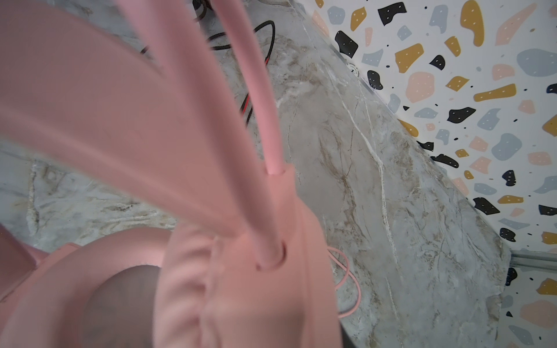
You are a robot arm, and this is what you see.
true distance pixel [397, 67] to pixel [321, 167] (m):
0.27
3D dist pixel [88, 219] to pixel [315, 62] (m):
0.44
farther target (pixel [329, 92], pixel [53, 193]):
pixel [329, 92]
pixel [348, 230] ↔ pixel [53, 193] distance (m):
0.42
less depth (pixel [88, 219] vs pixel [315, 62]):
pixel [88, 219]
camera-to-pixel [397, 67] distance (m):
0.41
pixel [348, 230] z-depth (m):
0.35
